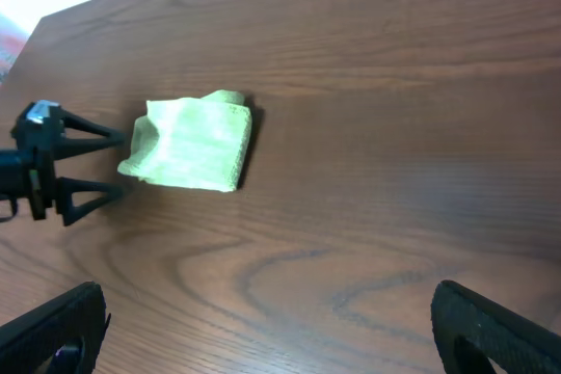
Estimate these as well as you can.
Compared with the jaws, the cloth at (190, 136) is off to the left.
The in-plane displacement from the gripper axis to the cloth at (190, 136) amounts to 3.5 in to the left and 1.7 in down.
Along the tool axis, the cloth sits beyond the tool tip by 12.7 in.
